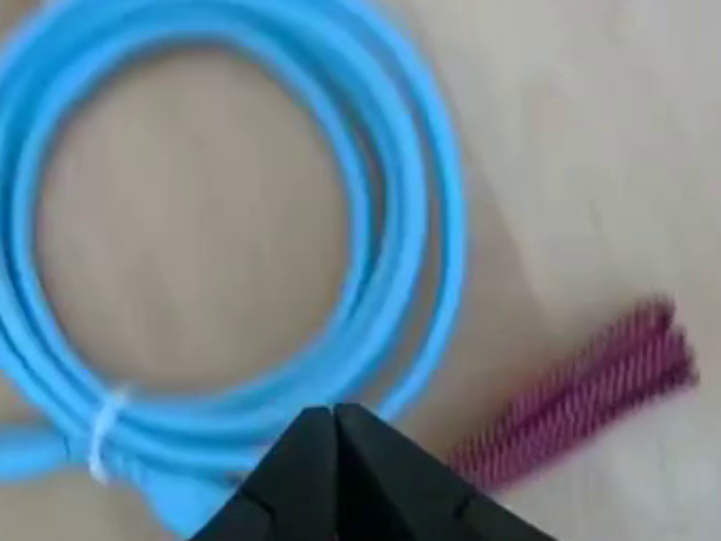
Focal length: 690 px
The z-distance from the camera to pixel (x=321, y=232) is 20.1 centimeters.
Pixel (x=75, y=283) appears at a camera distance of 20.4 centimeters.
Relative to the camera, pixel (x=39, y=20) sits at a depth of 18.9 centimeters.
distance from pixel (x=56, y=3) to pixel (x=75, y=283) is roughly 8.1 centimeters
